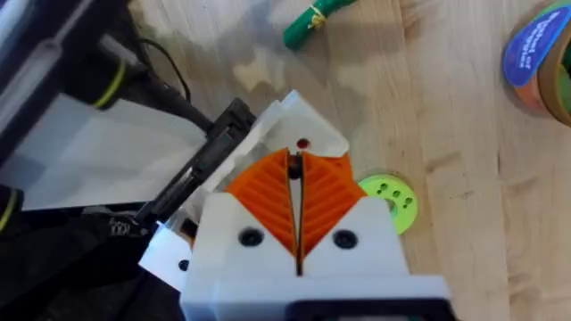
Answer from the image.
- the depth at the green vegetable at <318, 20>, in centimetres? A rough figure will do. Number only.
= 34
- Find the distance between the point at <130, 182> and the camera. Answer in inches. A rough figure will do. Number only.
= 7
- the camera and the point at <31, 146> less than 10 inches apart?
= yes
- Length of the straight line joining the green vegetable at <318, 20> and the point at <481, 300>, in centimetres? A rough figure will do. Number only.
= 47
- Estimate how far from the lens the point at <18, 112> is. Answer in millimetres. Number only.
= 89
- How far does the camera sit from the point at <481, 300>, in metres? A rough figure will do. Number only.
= 0.49
